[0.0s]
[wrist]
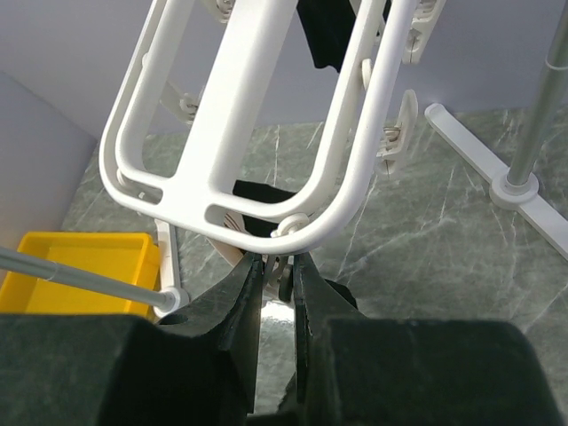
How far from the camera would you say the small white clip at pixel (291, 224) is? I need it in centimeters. 12.0
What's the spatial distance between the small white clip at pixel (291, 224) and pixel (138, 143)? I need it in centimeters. 9.9
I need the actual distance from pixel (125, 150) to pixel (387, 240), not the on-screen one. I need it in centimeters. 44.7
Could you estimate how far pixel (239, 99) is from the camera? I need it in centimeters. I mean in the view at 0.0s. 14.1
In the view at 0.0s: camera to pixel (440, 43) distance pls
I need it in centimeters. 48.2
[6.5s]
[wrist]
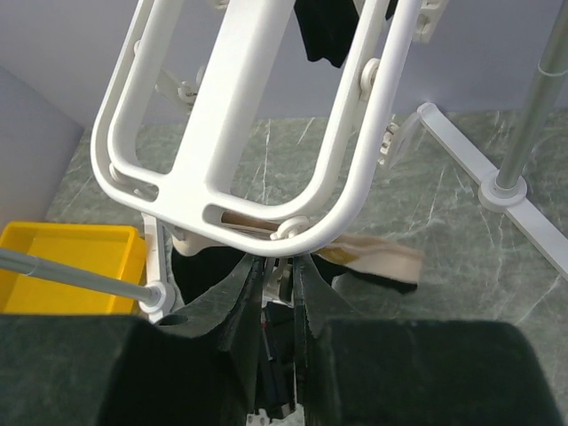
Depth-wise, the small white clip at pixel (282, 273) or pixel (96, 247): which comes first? small white clip at pixel (282, 273)
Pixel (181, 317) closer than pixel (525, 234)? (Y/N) Y.
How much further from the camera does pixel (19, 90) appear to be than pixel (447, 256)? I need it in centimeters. 28.4
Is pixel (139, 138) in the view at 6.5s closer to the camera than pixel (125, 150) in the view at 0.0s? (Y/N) N.
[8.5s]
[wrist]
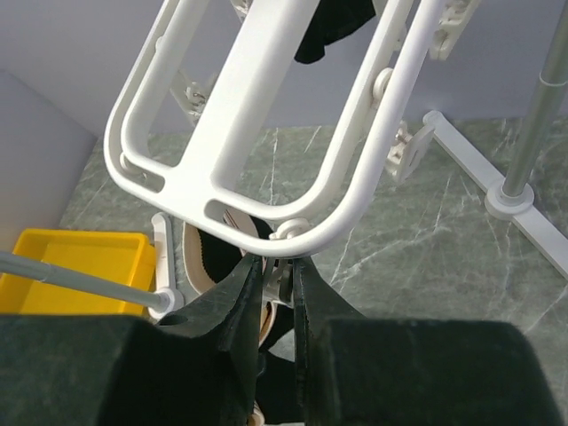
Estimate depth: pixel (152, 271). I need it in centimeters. 65.8
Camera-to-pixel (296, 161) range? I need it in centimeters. 66.4
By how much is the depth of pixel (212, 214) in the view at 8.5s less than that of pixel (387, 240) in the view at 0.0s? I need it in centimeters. 40.7
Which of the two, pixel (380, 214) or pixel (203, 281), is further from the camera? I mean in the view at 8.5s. pixel (380, 214)
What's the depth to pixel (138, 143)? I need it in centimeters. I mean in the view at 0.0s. 17.1
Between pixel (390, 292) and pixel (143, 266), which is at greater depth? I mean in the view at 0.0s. pixel (143, 266)
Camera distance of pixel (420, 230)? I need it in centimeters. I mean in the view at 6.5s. 52.4
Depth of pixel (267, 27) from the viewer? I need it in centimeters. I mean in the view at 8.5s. 14.3
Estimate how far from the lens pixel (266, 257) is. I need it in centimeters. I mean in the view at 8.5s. 13.7
